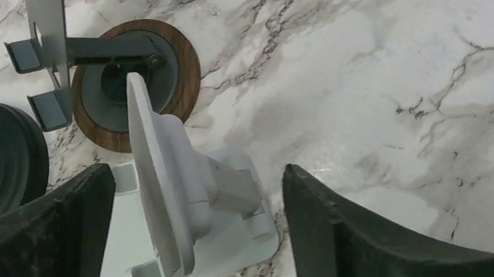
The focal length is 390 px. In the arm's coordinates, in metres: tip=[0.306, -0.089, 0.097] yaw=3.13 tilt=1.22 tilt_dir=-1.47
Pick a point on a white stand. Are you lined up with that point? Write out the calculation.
White stand: pixel (180, 224)
Where the gripper would land if it went straight down: (196, 176)
Offset right in the picture ≈ 0.008 m, after correcting for the viewing angle (in raw pixels, the point is left of the landing spot)
Offset up in the picture ≈ -0.021 m
Picture right, in the arm's axes = (cos(yaw), sin(yaw)) = (cos(3.13), sin(3.13)) = (-1.000, 0.012)
Picture up, in the arm's axes = (-sin(yaw), cos(yaw)) = (-0.012, -1.000)
Move = offset right × picture right + offset up × picture up = 0.008 × (-1.000, 0.012) + (-0.021) × (-0.012, -1.000) = (-0.008, 0.021) m
Goal = tip + move = (0.306, -0.089) + (-0.008, 0.021) = (0.298, -0.068) m
Length of the move = √((-0.008)² + 0.021²) = 0.022 m
Lined up (within 0.02 m)? 0.022 ≥ 0.02, so no
